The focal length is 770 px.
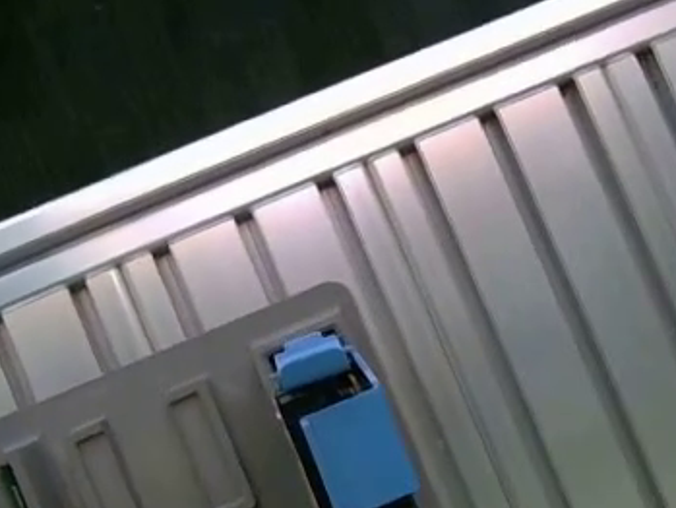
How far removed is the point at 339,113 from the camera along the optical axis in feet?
1.13

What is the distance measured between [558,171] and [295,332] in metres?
0.14

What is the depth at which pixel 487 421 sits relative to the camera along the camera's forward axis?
336mm

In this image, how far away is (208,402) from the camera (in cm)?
31.4

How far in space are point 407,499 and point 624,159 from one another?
0.23 m

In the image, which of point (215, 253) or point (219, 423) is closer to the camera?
point (219, 423)

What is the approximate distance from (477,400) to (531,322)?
42 millimetres

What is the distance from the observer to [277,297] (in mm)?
340

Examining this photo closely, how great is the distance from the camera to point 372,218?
344mm

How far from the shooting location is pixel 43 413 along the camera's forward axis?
1.054 feet

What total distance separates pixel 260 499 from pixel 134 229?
12.9cm

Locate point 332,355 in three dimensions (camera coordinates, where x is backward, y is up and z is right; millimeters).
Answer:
(-175, -23, -1)

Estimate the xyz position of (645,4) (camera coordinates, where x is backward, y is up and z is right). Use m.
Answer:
(-0.364, 0.116, 0.144)

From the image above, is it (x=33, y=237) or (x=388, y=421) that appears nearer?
(x=388, y=421)

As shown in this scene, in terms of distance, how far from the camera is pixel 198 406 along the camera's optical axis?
1.042 feet

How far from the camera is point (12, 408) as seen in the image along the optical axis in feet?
1.07

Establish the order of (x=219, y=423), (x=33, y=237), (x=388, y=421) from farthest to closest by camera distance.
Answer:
1. (x=33, y=237)
2. (x=219, y=423)
3. (x=388, y=421)

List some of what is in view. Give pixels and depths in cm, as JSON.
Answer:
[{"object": "grey holder", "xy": [153, 470], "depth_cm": 31.9}]
